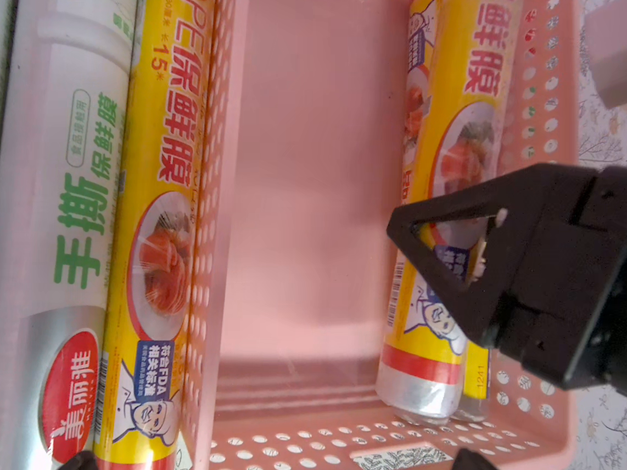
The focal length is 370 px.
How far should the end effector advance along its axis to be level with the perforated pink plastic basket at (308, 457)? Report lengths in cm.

6.1

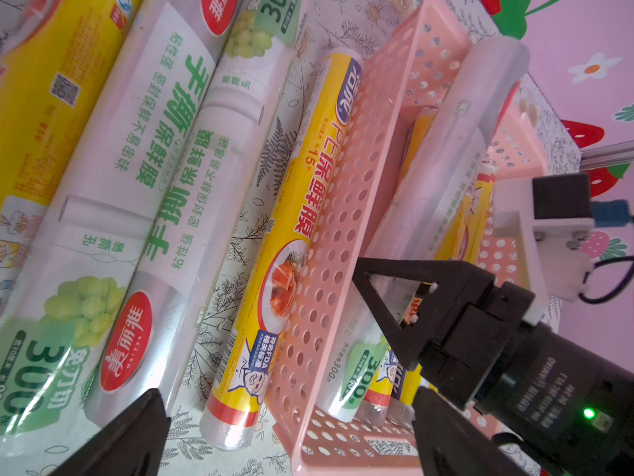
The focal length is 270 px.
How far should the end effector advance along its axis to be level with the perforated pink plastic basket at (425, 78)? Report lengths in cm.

24.9

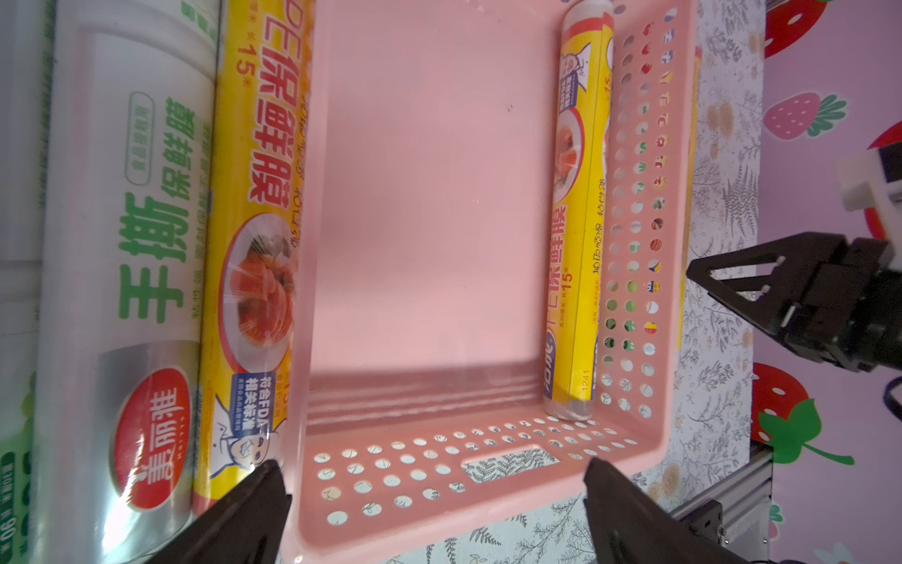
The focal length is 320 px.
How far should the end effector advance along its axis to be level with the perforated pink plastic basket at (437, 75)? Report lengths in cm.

19.8

